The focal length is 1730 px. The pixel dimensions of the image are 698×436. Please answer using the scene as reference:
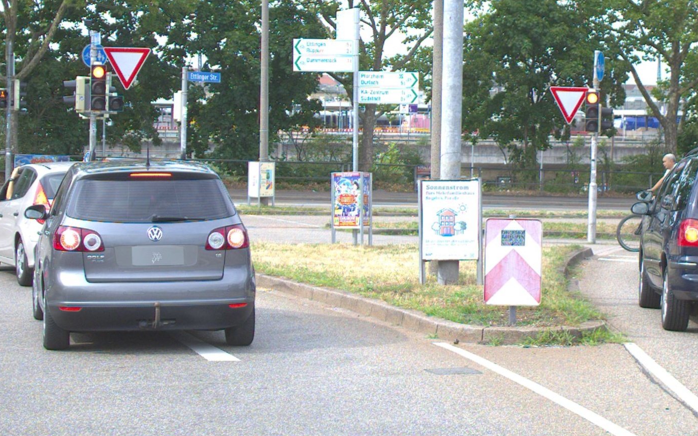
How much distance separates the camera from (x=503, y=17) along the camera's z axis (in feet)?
202

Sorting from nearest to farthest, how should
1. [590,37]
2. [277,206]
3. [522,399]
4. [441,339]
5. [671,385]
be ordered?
1. [522,399]
2. [671,385]
3. [441,339]
4. [277,206]
5. [590,37]

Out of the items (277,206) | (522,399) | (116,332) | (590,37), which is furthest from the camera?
(590,37)

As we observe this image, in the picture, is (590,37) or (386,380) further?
(590,37)

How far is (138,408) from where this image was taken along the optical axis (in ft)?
36.9

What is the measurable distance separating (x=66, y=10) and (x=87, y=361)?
4415cm

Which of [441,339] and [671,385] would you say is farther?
[441,339]

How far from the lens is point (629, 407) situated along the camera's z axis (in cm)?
1133

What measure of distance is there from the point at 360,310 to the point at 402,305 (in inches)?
36.8

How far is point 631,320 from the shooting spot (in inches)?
699

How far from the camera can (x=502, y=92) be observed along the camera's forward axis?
58.8 m

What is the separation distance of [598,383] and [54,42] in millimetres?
41626

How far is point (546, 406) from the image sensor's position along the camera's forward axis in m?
11.3

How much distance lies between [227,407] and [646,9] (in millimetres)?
49988

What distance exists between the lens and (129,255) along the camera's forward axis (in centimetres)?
1360

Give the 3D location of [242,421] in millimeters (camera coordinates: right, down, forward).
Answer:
(-660, 1248, 10690)

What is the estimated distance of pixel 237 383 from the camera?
12415mm

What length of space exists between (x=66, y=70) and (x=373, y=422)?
143 ft

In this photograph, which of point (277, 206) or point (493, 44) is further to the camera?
point (493, 44)

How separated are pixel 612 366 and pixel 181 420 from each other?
4306mm

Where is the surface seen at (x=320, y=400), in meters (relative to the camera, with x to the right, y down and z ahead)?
(-0.19, 1.21, 11.58)

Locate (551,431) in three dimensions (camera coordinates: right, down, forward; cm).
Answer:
(120, 126, 1026)

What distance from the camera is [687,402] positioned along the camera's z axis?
11.7 meters
